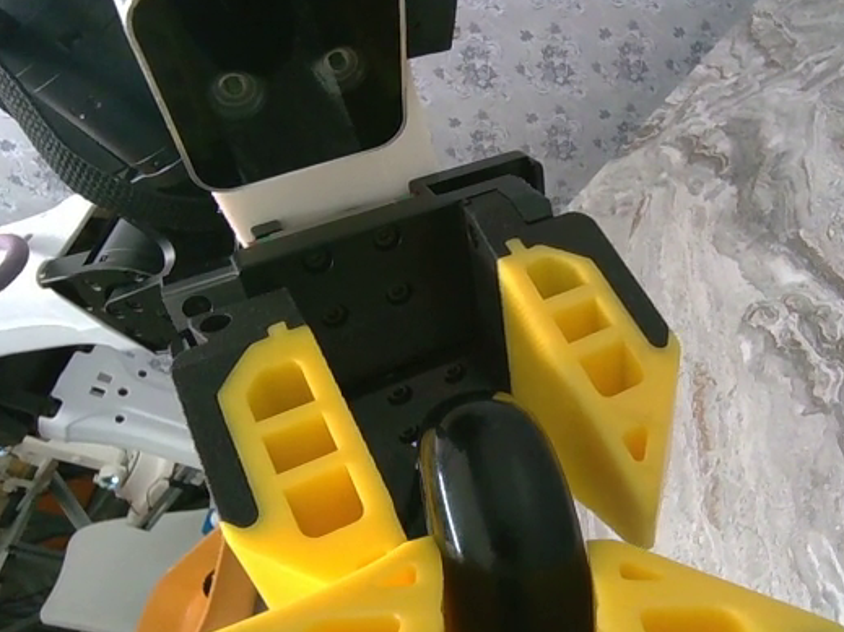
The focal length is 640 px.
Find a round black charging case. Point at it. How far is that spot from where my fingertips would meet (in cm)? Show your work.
Where the fingertips would meet: at (519, 574), depth ≈ 9.3 cm
Round black charging case: at (503, 577), depth ≈ 7.9 cm
Forward = object depth − fingertip depth = 7.9 − 9.3 = -1.4 cm
Right of the fingertips ≈ -0.2 cm
Down from the fingertips ≈ -0.5 cm
Distance = √(forward² + right² + down²) = √((-1.4)² + (-0.2)² + (-0.5)²) = 1.5 cm
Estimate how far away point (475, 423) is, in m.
0.091
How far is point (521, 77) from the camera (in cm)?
68.1
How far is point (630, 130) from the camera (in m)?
0.749
